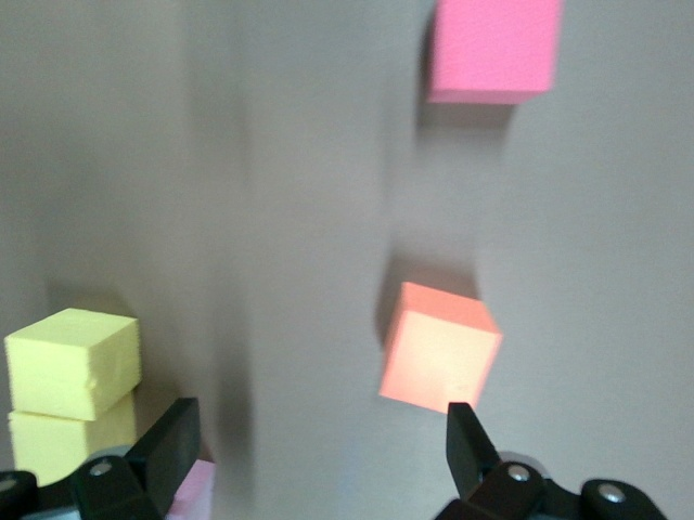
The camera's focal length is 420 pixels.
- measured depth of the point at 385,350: 32.8cm
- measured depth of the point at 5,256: 34.1cm
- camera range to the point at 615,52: 26.6cm
